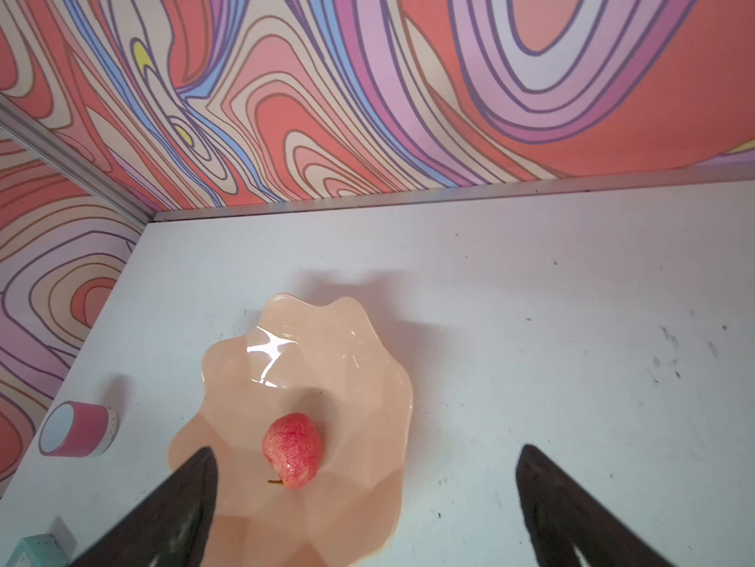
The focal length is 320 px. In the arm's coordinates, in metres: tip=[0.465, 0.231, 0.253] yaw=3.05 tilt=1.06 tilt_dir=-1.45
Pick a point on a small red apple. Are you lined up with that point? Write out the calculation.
Small red apple: at (293, 445)
Where the gripper would land if lowered straight down: (453, 480)
Gap right in the image ≈ -0.131 m
Gap up in the image ≈ 0.027 m
Image right, in the arm's axes = (cos(yaw), sin(yaw)) = (cos(3.05), sin(3.05)) = (-0.996, 0.091)
Image up, in the arm's axes = (-sin(yaw), cos(yaw)) = (-0.091, -0.996)
Move = gap right × image right + gap up × image up = -0.131 × (-0.996, 0.091) + 0.027 × (-0.091, -0.996) = (0.128, -0.039) m
New position = tip + move = (0.465, 0.231) + (0.128, -0.039) = (0.593, 0.192) m
Distance to move = √(0.128² + (-0.039)²) = 0.134 m
Lined up (within 0.02 m)? 0.134 ≥ 0.02, so no
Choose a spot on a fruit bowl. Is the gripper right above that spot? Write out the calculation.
Fruit bowl: at (312, 363)
Where the gripper would land if lowered straight down: (453, 480)
Gap right in the image ≈ -0.140 m
Gap up in the image ≈ 0.112 m
Image right, in the arm's axes = (cos(yaw), sin(yaw)) = (cos(3.05), sin(3.05)) = (-0.996, 0.091)
Image up, in the arm's axes = (-sin(yaw), cos(yaw)) = (-0.091, -0.996)
Move = gap right × image right + gap up × image up = -0.140 × (-0.996, 0.091) + 0.112 × (-0.091, -0.996) = (0.129, -0.124) m
New position = tip + move = (0.465, 0.231) + (0.129, -0.124) = (0.594, 0.107) m
Distance to move = √(0.129² + (-0.124)²) = 0.179 m
Lined up (within 0.02 m)? 0.179 ≥ 0.02, so no
